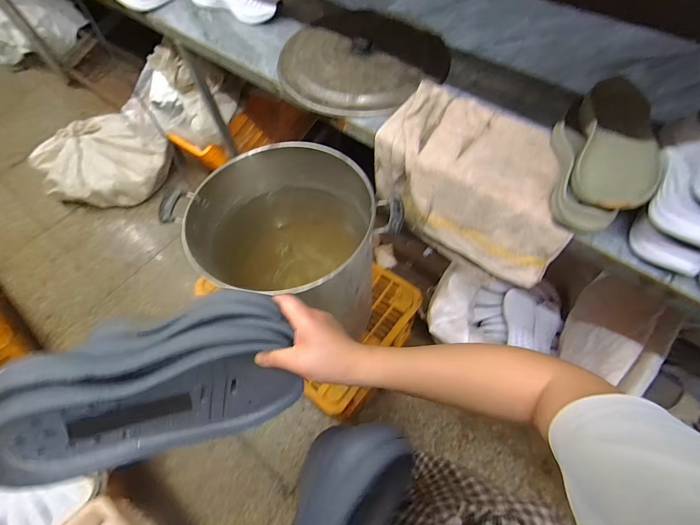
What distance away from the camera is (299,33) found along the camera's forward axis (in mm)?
831

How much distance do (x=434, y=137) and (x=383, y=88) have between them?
6.81 inches

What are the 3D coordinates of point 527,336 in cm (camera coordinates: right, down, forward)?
(59.5, 24.7, 110.3)

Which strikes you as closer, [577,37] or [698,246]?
[698,246]

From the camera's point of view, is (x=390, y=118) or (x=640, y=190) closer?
(x=640, y=190)

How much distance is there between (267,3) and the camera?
866 mm

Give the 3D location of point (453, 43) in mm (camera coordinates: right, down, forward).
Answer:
(252, -533, 800)

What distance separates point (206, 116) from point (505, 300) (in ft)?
4.154

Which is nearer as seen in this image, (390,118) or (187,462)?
(390,118)

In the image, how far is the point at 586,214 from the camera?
0.514 m

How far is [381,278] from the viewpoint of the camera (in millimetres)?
1119

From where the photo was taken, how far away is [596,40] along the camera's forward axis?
802 millimetres

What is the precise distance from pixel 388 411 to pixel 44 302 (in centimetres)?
172.0

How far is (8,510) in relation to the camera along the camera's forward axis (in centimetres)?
90.4

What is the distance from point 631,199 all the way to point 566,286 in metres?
0.868

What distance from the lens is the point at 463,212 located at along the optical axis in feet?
2.149

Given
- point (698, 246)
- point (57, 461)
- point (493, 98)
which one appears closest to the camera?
point (57, 461)

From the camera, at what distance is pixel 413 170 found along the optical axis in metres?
0.641

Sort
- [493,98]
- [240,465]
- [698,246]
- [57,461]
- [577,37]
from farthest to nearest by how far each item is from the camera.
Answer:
1. [240,465]
2. [577,37]
3. [493,98]
4. [698,246]
5. [57,461]

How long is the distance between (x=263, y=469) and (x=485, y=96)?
4.532 feet

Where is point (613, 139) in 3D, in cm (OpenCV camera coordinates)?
(43.1, -20.2, 53.7)

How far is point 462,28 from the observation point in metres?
0.813

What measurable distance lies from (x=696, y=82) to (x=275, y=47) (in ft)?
3.061
